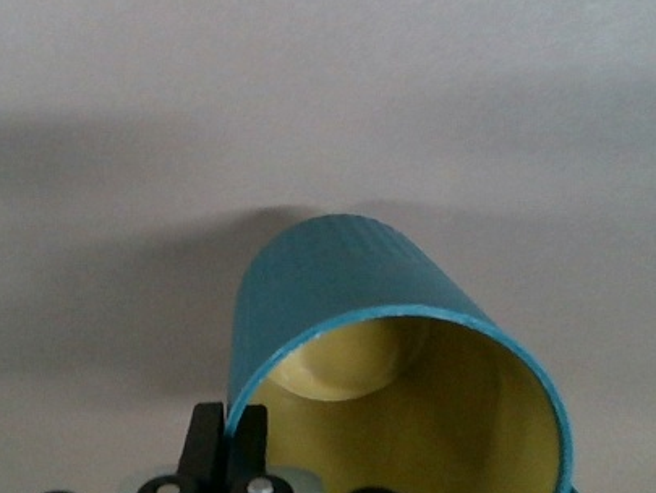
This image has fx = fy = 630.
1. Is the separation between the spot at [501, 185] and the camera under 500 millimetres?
Yes.
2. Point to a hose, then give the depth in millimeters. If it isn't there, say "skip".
skip
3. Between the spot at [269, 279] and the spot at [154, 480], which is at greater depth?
That would be the spot at [269, 279].
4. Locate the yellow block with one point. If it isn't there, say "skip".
skip
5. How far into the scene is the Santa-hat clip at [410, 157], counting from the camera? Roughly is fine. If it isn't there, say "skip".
skip
